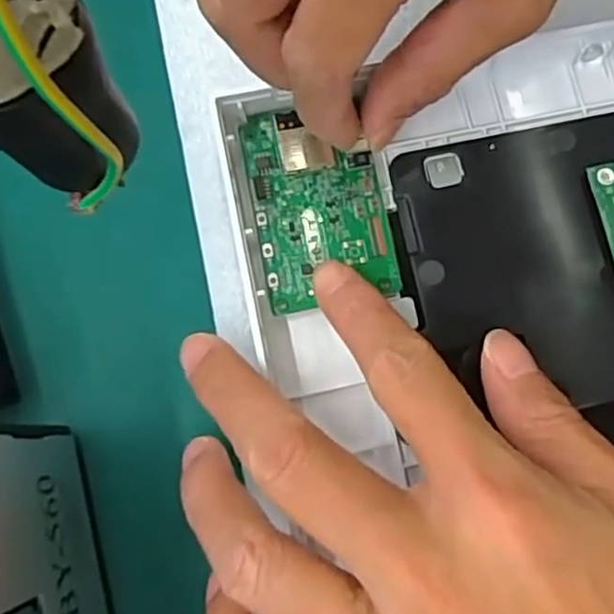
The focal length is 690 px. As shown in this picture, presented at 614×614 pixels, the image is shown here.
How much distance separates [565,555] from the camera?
13.5cm

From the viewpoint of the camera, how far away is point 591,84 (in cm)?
22.0

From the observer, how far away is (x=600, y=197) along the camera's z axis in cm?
20.5

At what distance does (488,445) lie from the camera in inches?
6.04

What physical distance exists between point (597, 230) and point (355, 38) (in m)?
0.100

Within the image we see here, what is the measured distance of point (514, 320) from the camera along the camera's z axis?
0.668 ft

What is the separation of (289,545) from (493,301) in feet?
0.305

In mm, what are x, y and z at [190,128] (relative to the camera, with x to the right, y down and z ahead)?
(-36, -59, 230)

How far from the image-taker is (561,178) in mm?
210

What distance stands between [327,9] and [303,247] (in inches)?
2.95

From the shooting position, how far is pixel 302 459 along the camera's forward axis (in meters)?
0.158

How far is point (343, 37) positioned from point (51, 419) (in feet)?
0.479

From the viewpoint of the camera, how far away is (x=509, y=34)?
178 millimetres

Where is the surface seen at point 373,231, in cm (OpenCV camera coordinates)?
(2.2, -2.4, 21.1)

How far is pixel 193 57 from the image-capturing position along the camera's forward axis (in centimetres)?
23.5

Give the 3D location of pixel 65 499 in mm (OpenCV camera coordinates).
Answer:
(-62, 51, 197)

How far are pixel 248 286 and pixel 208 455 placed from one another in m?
0.048
